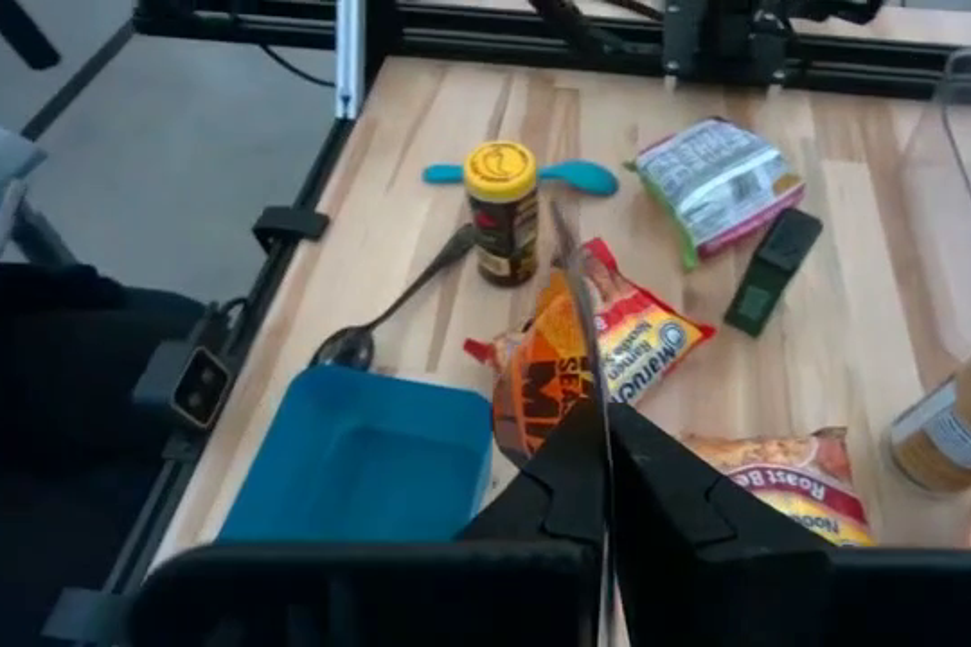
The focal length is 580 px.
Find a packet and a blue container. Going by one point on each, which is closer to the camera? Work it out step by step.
Packet: pixel (716, 173), depth ≈ 48.1 cm
Blue container: pixel (373, 460), depth ≈ 38.9 cm
Comparison: 38.9 < 48.1
Answer: blue container
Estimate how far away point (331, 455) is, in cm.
39.0
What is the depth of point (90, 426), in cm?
63.9
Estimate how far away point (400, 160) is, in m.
0.547
